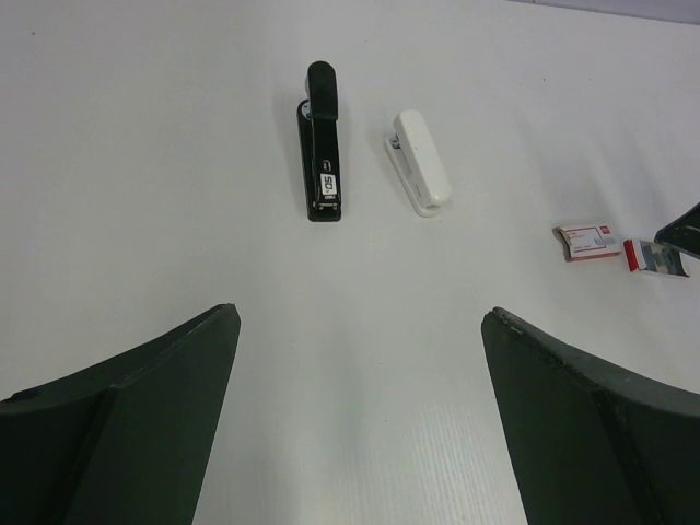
From the surface at x=248, y=454 to the surface at x=104, y=298 it is 172 mm.
Of the surface at x=147, y=317 and the surface at x=581, y=368, the one with the larger depth is the surface at x=147, y=317.
The image puts the surface at x=592, y=317 at a depth of 432 mm.
The surface at x=248, y=454 lies at roughly 321 mm from the camera.
Between the surface at x=104, y=298 and the surface at x=471, y=224, the more distant from the lens is the surface at x=471, y=224.
